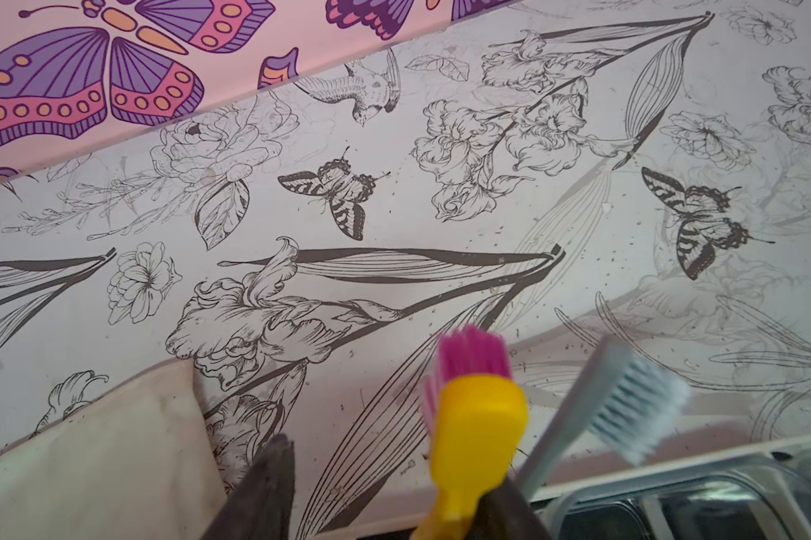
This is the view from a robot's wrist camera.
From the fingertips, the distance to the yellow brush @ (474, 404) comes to 5.3 cm.
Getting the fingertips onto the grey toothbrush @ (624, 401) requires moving 4.8 cm to the right, 2.7 cm up and 0.8 cm back.
